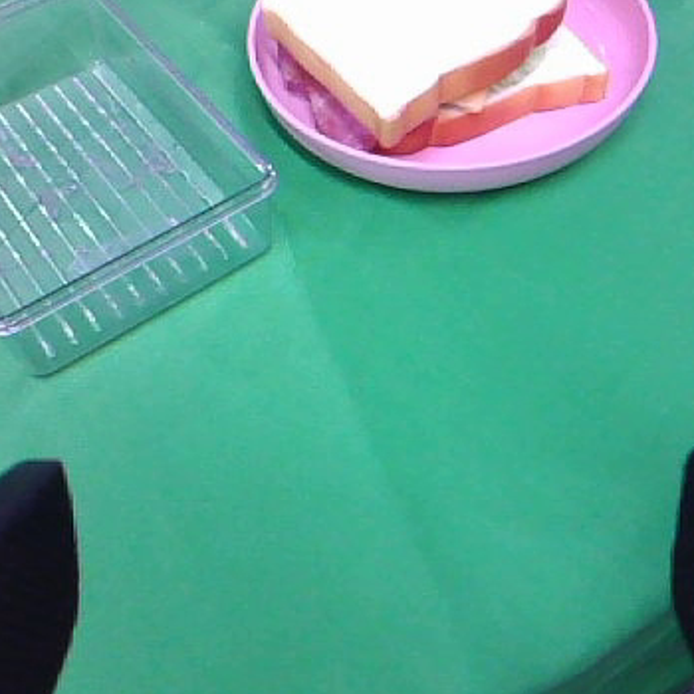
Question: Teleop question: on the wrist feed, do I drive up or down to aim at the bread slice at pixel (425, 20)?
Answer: up

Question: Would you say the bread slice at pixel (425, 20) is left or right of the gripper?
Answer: right

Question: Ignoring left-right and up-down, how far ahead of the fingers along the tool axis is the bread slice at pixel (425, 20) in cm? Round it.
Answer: 41 centimeters

